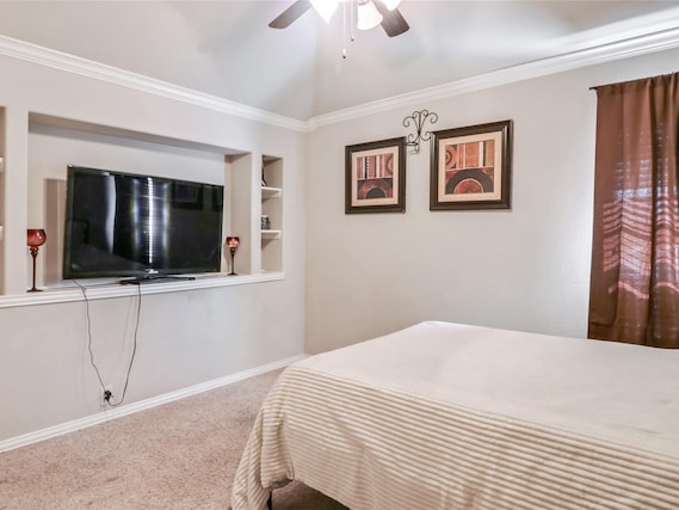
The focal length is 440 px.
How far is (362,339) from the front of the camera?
4132 millimetres

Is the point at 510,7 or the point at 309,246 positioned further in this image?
the point at 309,246

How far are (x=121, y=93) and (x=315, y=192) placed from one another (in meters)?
1.96

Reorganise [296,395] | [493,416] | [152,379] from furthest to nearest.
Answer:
1. [152,379]
2. [296,395]
3. [493,416]

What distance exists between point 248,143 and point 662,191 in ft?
10.1

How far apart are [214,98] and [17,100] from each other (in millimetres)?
1398

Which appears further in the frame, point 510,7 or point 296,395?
point 510,7

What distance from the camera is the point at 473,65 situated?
3.26 m

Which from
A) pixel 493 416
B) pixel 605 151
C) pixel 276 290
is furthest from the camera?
pixel 276 290

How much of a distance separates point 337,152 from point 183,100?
1480mm

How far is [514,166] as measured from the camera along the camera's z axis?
3.20m

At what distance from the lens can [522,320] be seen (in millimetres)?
3200

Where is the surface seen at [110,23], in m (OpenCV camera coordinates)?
(-1.43, -1.44, 2.71)

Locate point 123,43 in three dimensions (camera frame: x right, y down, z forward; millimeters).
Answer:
(-1415, -1383, 2846)

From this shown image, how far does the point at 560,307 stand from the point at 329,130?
2598mm

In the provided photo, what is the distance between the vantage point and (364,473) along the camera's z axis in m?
1.58

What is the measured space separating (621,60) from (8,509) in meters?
4.13

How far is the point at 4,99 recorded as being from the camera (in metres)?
2.52

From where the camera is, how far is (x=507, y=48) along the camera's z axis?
3.03 meters

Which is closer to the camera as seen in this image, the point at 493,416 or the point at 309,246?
the point at 493,416

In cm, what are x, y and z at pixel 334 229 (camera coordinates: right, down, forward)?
(-5, -24, 428)

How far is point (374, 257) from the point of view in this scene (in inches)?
158

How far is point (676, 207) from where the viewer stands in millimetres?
2524
